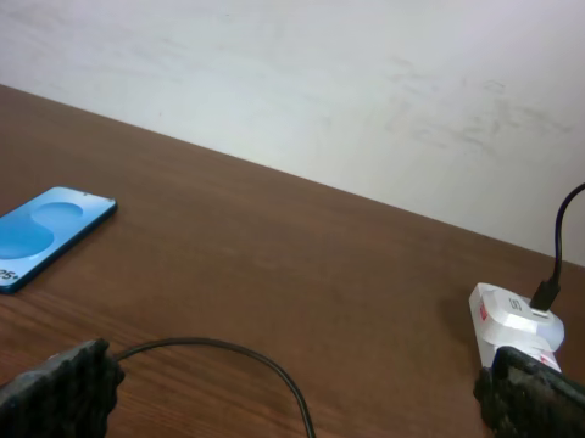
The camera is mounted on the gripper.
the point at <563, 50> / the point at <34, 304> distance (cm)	63.1
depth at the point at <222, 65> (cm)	59.4
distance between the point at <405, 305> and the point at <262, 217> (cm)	20.3
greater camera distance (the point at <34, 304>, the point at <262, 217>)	point at <262, 217>
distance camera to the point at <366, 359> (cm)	33.2
